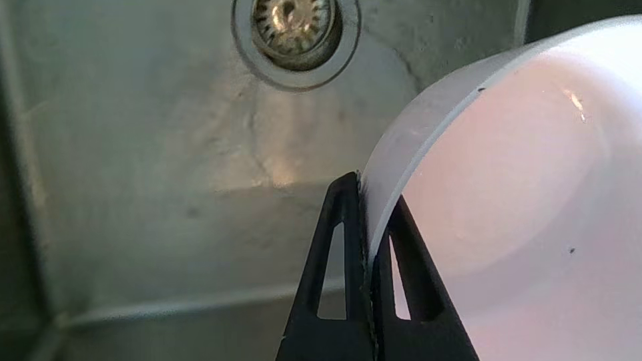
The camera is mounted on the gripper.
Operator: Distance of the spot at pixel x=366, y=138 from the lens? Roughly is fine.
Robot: 47 centimetres.
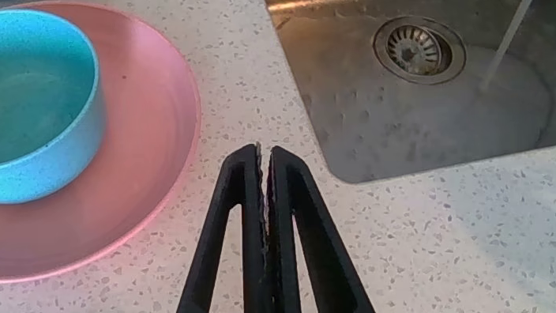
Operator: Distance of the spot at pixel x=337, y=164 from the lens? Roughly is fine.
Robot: 61 centimetres.
